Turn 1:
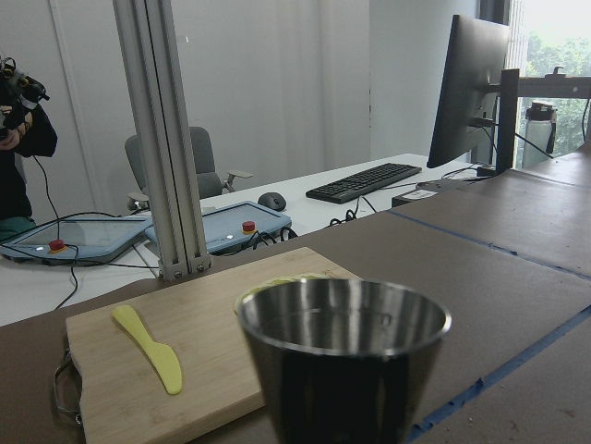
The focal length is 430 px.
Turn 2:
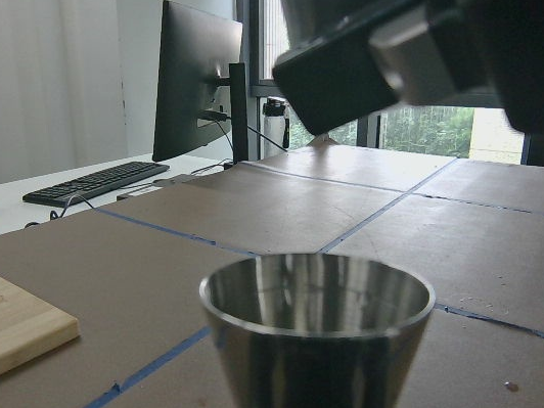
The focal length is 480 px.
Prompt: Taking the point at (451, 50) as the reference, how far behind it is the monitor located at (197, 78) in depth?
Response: 0.986 m

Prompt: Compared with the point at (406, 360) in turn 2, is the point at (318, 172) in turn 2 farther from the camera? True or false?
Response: True

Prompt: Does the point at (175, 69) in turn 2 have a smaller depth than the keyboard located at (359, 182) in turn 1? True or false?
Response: True

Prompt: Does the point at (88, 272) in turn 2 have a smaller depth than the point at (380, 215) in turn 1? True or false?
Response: True

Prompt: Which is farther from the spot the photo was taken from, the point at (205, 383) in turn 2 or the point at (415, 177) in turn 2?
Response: The point at (415, 177) in turn 2

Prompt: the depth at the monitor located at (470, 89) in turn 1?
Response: 1.015 m

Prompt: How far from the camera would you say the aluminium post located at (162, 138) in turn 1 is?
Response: 0.537 m

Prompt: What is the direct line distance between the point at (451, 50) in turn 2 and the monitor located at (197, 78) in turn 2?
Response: 1.040 m

